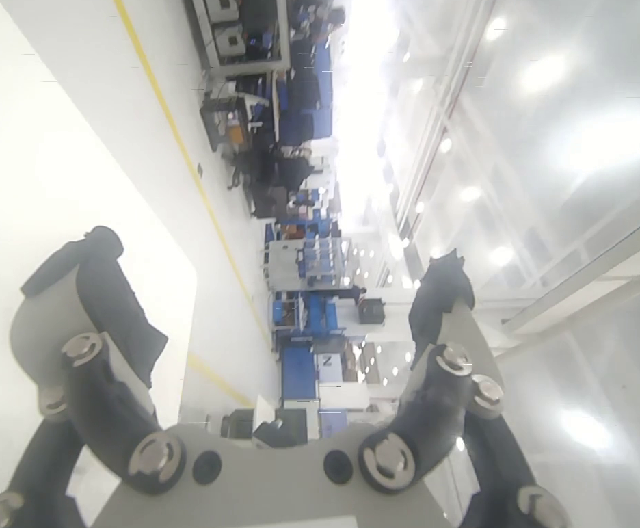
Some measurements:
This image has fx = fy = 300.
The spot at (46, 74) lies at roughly 35 cm from the camera.
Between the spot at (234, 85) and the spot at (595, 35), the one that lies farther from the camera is the spot at (595, 35).
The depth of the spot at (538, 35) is 438 cm.
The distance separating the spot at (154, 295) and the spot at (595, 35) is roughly 545 cm.
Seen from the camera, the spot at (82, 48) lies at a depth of 126 cm.
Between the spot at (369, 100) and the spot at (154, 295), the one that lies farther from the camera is the spot at (369, 100).
